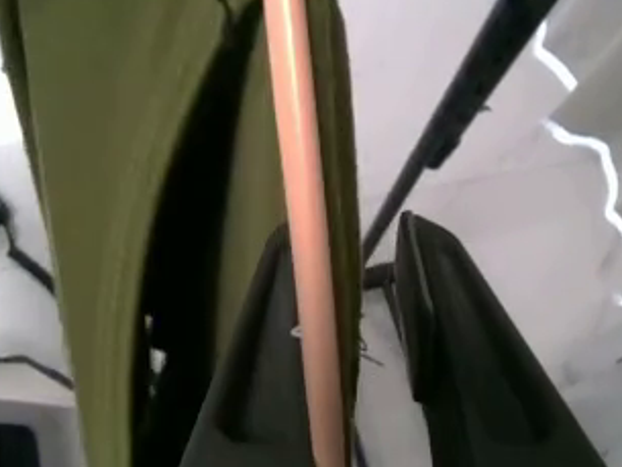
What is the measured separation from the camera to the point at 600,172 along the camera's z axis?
148.8 centimetres

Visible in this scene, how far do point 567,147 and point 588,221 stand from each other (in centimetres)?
17.9

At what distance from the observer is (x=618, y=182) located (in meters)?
1.430

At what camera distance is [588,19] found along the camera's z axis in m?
1.393

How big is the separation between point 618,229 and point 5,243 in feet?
4.059

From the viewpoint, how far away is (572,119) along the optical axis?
1.460 meters

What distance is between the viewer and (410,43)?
1.514 metres

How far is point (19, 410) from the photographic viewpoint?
823 millimetres

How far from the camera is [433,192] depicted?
4.565 ft

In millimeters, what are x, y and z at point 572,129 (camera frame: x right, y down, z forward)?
(577, -229, 1481)

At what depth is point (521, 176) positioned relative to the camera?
1.445 meters

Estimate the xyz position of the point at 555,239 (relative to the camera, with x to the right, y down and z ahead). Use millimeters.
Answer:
(513, 14, 1399)

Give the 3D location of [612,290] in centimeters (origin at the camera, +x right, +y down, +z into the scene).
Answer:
(62.6, 12.0, 137.8)

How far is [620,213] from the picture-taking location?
4.681ft

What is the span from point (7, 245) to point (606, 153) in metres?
1.242
